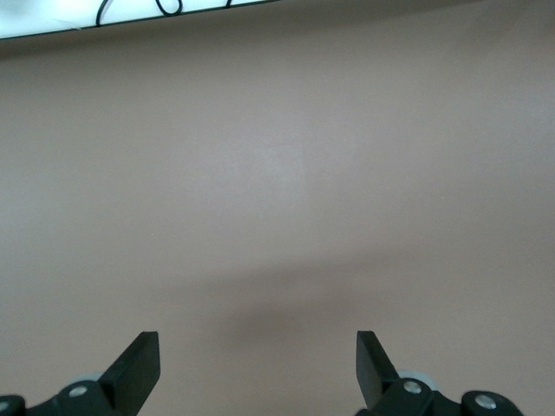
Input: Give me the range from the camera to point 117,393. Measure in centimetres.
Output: 11.6 centimetres
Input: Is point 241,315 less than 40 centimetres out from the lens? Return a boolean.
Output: False
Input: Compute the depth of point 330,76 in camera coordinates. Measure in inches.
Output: 21.5 inches
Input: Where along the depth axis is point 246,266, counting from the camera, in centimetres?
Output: 56.2 centimetres
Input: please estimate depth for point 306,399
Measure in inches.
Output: 22.5 inches
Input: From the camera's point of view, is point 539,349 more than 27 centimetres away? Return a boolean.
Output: True
